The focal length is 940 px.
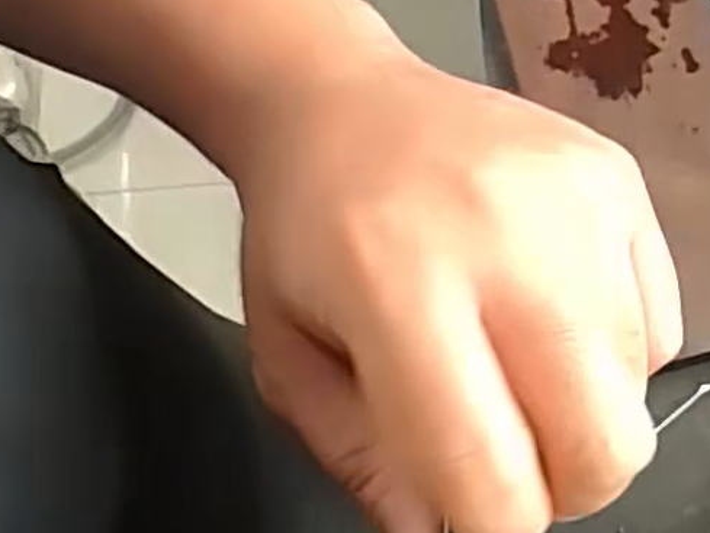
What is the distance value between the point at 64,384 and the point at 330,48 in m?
0.110

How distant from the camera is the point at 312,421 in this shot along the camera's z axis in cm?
21.1

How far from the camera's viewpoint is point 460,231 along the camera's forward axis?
18.0 cm

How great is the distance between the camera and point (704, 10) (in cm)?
78.2

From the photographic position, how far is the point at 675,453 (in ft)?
2.180

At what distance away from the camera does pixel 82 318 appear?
0.276 m

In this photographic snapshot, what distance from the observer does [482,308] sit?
0.586 ft

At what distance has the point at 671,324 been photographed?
0.713 feet

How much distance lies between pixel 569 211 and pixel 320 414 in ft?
0.231

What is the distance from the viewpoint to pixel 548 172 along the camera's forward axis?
0.199 meters

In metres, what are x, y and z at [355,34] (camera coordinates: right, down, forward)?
(0.002, -0.061, 0.268)

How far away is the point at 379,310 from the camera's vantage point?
17.7cm

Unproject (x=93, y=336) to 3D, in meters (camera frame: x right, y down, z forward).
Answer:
(-0.070, 0.021, 0.278)

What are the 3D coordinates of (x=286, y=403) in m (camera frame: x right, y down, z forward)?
(-0.015, 0.031, 0.215)
